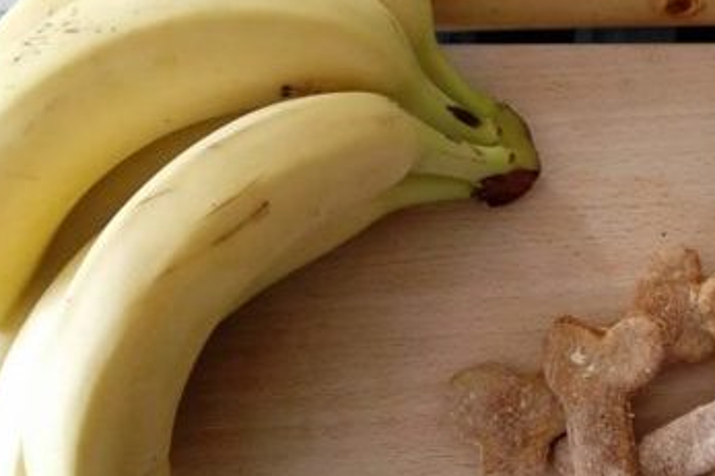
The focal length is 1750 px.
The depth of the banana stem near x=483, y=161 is 54.2 centimetres.
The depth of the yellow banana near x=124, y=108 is 48.4 centimetres.
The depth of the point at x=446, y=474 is 55.4 centimetres.
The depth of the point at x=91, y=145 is 48.8 centimetres.
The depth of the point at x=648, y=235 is 56.5 centimetres.
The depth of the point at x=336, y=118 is 48.6 centimetres.
